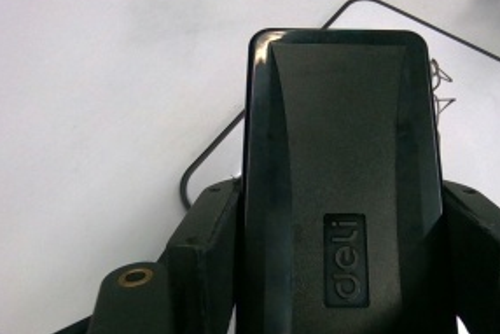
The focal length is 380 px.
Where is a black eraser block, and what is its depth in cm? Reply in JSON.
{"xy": [340, 228], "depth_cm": 8.0}
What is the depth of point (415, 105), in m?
0.088
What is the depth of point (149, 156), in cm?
20.3
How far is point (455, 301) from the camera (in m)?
0.078
